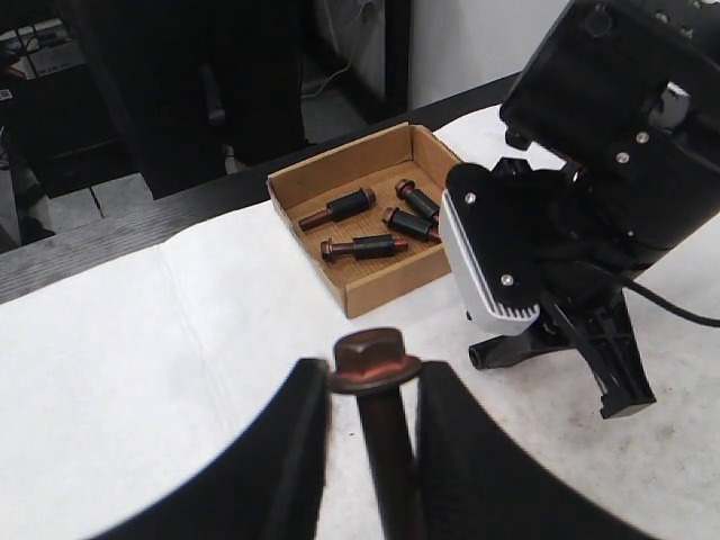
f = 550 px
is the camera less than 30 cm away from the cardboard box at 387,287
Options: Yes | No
No

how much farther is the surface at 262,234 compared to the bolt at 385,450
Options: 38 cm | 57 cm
38 cm

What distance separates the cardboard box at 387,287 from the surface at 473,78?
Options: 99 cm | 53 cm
99 cm

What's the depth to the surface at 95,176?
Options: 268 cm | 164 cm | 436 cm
164 cm

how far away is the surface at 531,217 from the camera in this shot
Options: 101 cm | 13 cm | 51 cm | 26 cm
26 cm

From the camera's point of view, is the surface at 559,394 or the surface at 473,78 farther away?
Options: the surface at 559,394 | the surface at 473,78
the surface at 473,78

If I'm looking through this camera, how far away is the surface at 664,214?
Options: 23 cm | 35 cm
23 cm

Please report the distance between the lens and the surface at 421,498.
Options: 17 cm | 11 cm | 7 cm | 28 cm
11 cm

